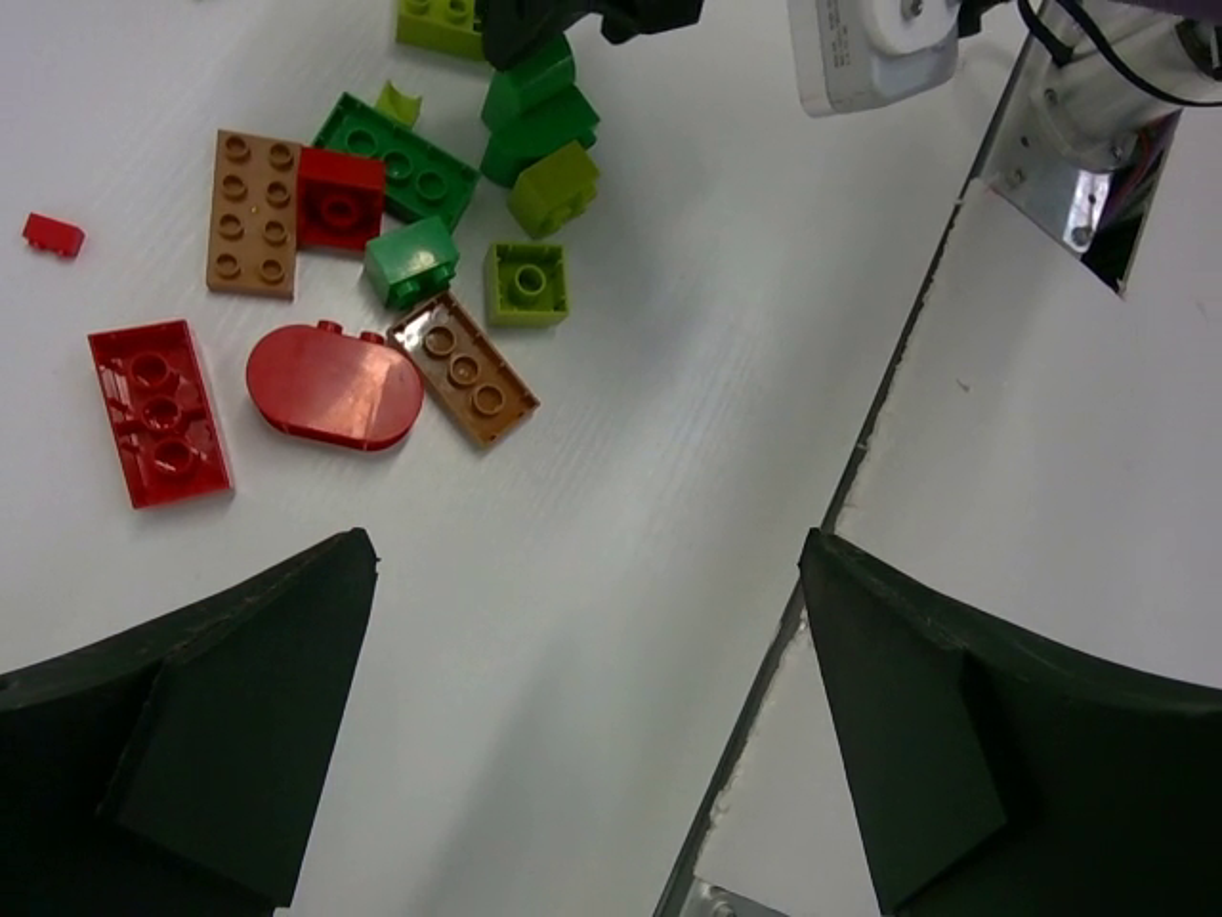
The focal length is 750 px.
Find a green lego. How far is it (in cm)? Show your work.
Position in the image: (524, 276)
Opposite edges: (485, 285), (566, 285)
Size in the image = 566 − 485 = 81 px
True size ≈ 3.5 cm
Depth = focal length × true size ÷ size in the image = 750 × 3.5 ÷ 81 = 32.4 cm
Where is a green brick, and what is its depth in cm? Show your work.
Position in the image: (430, 182)
Opposite edges: (323, 124), (463, 210)
Size in the image = √((463 − 323)² + (210 − 124)²) = 164 px
True size ≈ 6.6 cm
Depth = focal length × true size ÷ size in the image = 750 × 6.6 ÷ 164 = 30.2 cm
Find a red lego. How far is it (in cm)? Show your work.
Position in the image: (149, 377)
Opposite edges: (137, 328), (182, 498)
Size in the image = √((182 − 137)² + (498 − 328)²) = 176 px
True size ≈ 6.3 cm
Depth = focal length × true size ÷ size in the image = 750 × 6.3 ÷ 176 = 26.8 cm
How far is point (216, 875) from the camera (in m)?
0.093
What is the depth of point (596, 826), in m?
0.327
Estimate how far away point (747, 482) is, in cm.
36.8
